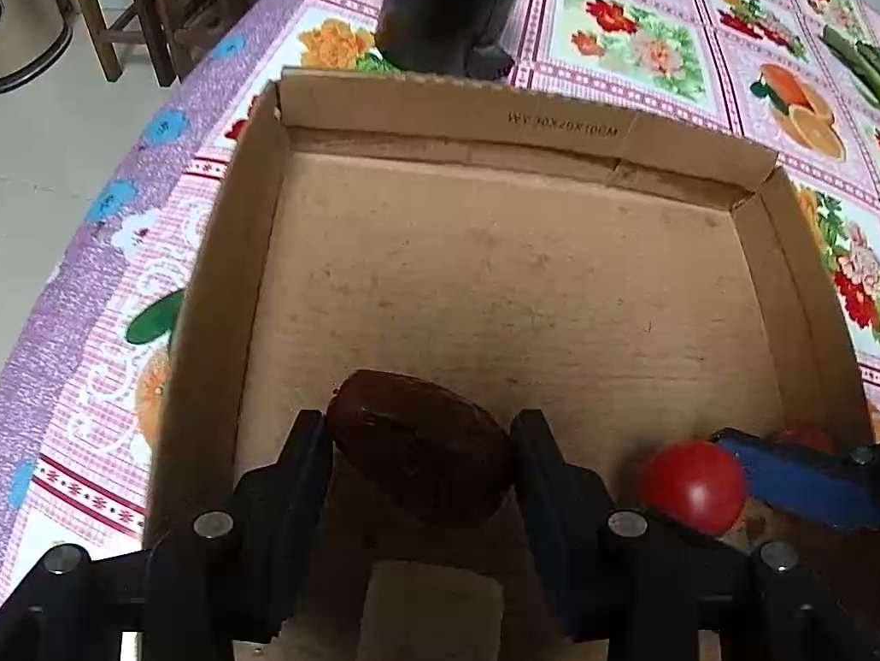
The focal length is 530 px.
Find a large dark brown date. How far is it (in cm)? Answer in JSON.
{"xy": [419, 439], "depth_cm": 10.4}
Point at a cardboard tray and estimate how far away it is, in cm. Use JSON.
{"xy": [613, 270], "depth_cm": 18.0}
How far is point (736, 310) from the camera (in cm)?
18.0
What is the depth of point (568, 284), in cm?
17.5
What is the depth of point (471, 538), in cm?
13.1
